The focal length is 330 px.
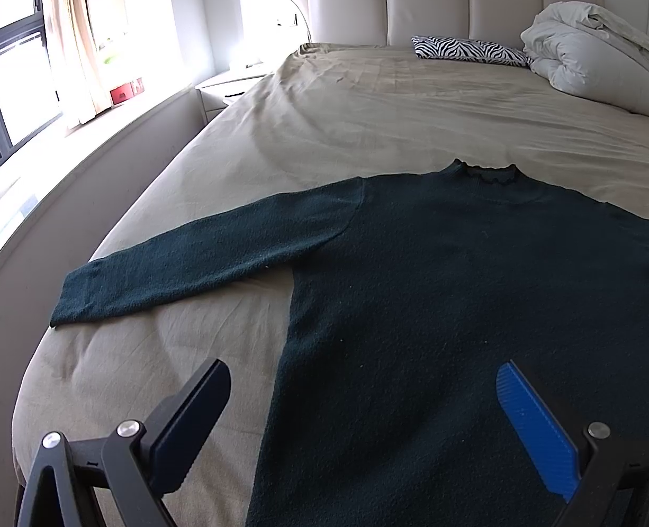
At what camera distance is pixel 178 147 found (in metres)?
1.619

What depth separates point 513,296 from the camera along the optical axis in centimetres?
25.7

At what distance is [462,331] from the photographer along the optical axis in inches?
9.72

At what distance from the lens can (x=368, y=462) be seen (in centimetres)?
19.0

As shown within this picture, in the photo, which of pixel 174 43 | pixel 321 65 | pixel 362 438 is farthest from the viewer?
pixel 174 43

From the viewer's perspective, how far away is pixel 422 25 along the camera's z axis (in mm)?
1372

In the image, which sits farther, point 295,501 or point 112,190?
point 112,190

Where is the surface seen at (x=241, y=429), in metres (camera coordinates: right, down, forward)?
(-0.069, 0.130, 0.227)

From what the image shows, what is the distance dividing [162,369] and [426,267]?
0.274 metres

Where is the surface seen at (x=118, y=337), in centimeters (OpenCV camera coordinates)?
(-23.2, 8.1, 30.4)

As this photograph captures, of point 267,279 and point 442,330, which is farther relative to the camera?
point 267,279

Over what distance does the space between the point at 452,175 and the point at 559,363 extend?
1.021 feet

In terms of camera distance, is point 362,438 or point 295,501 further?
point 362,438

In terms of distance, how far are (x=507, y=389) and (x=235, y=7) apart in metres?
2.405

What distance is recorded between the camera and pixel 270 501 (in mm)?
172

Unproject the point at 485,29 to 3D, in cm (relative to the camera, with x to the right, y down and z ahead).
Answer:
(84.3, -130.2, 127.8)

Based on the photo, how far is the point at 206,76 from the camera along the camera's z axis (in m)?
1.899

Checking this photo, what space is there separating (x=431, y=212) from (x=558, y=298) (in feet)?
0.591

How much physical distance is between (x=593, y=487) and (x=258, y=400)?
0.242 metres

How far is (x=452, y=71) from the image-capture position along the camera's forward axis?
1043mm

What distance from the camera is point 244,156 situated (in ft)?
1.853

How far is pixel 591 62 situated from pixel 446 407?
1282 millimetres

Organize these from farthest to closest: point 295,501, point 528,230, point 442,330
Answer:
point 528,230 > point 442,330 > point 295,501
